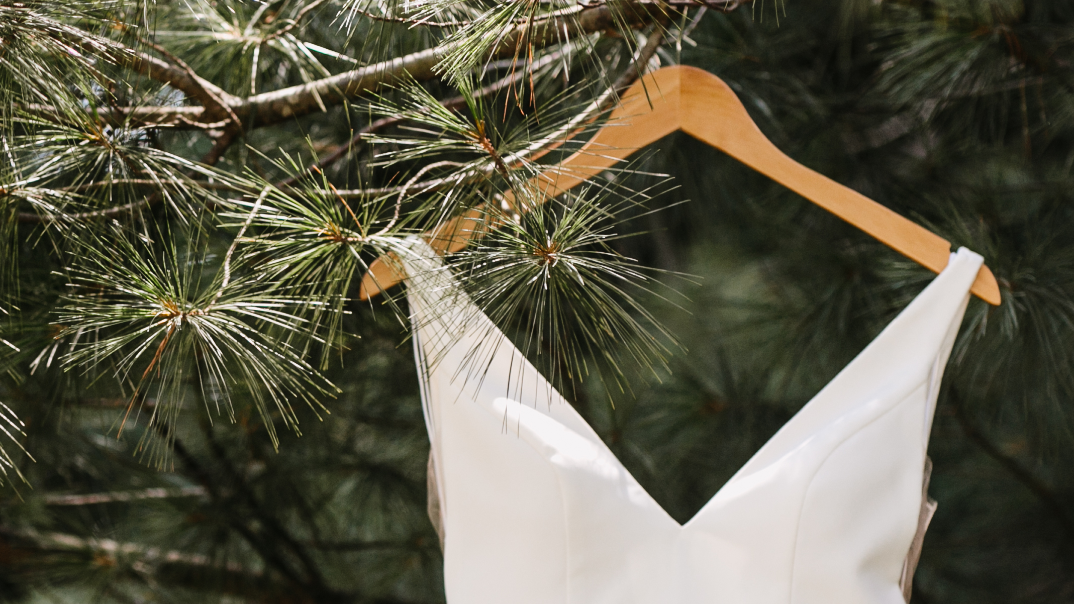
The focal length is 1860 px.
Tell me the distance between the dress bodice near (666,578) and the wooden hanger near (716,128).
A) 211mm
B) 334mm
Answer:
B
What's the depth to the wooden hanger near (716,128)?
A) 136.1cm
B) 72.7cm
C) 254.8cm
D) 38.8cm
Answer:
A
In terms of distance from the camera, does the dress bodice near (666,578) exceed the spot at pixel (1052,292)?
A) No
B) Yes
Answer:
A
